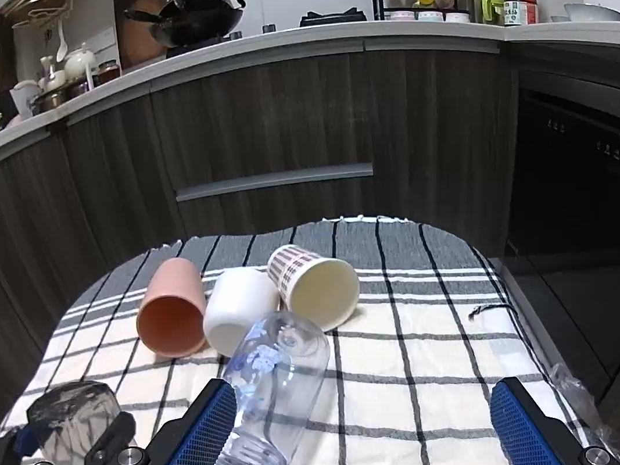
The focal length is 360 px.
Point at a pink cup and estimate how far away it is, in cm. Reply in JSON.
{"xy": [171, 311], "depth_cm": 34.6}
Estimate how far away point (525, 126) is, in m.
0.81
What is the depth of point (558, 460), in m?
0.07
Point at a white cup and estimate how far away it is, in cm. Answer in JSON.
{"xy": [242, 296], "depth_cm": 30.7}
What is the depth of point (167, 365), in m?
0.32
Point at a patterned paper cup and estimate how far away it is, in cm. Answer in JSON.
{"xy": [320, 290], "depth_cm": 33.1}
